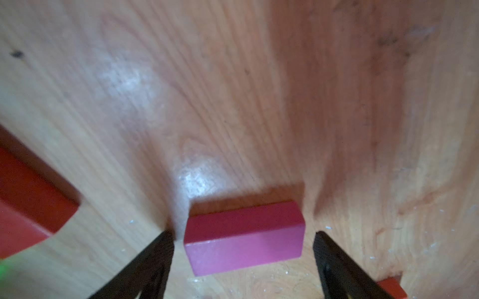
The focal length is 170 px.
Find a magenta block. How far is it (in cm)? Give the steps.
Pixel: (242, 238)
Endpoints: (184, 248), (305, 228)
Apparent size = √((305 − 184)² + (248 − 228)²) = 123 px
True size ≈ 5.9 cm
Distance = focal length × true size ÷ apparent size = 170 × 5.9 ÷ 123 = 8.2 cm
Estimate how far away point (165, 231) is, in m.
0.091
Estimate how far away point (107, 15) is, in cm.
5.0
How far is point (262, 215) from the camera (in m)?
0.087
